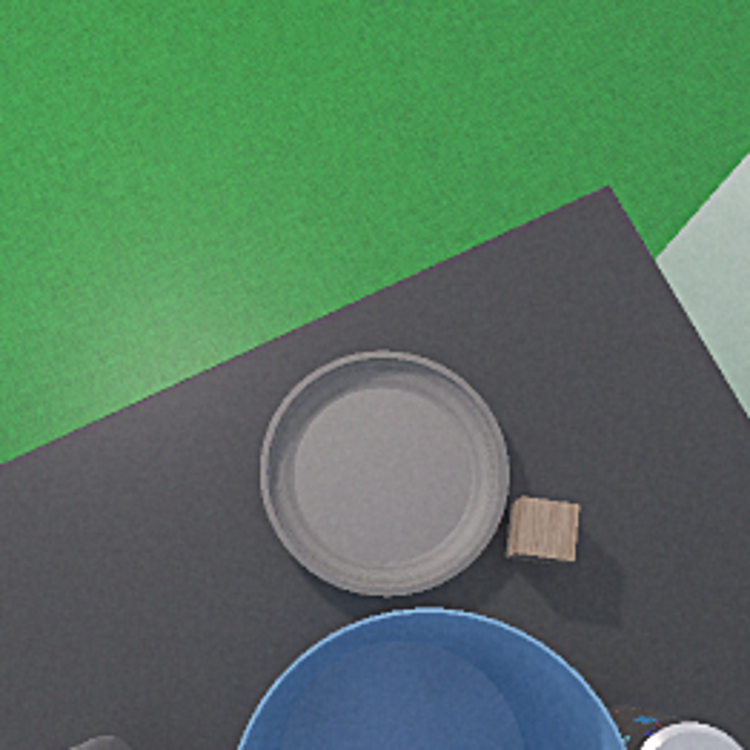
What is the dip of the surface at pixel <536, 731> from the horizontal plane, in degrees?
Approx. 80 deg.
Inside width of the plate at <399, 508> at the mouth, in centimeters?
Approx. 16 cm.
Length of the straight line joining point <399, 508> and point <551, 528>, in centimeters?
Approx. 10 cm.
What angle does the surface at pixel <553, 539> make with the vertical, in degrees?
Approx. 89 deg.
